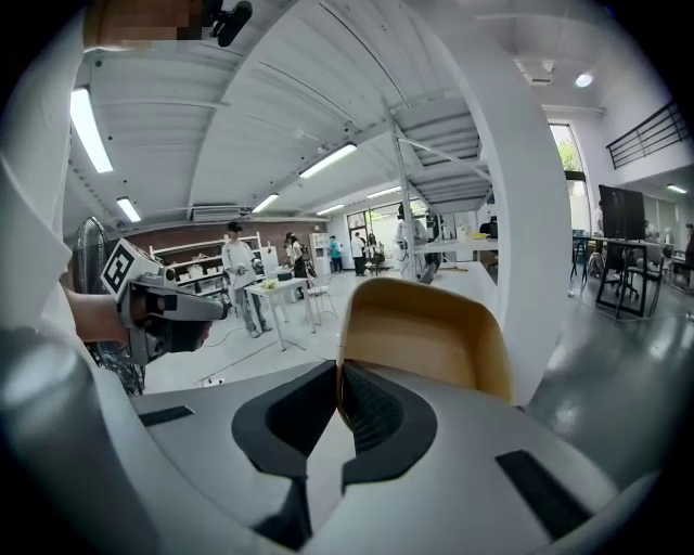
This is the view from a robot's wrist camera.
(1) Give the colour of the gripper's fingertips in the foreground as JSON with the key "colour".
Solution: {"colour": "black"}
(2) How much distance separates the camera from the container at <427, 336> (feet)? Tell me briefly.
Solution: That's 0.5 ft.
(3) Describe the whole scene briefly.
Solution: A fisheye view shows a gripper holding the edge of a tan, open container in a bright, white-walled indoor workspace. Several people stand around tables and shelves in the background, and another hand-held device with a black-and-white marker is visible on the left. Strip lights run along the sloping ceiling, and there are dark desks and chairs on the right.
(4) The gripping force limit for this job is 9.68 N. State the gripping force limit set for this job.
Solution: 9.68 N
